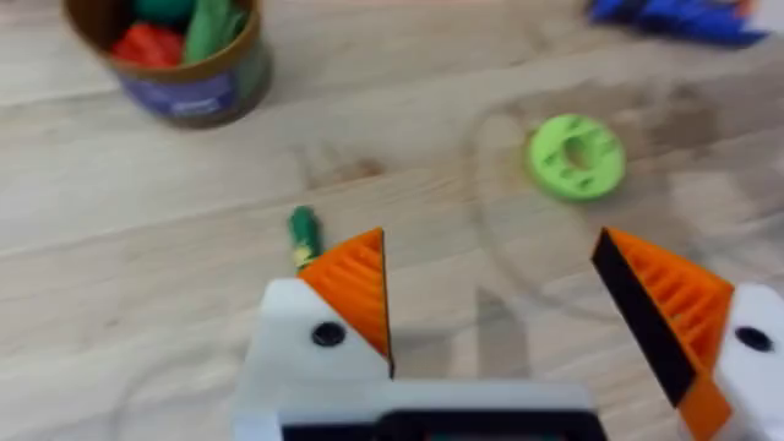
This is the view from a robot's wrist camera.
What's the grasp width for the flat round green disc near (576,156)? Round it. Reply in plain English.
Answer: Maybe 4in.
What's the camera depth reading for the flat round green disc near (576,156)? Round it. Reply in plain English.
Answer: Roughly 17in from the viewpoint.
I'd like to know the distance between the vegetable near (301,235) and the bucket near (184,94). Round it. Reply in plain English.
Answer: About 6in, straight-line.
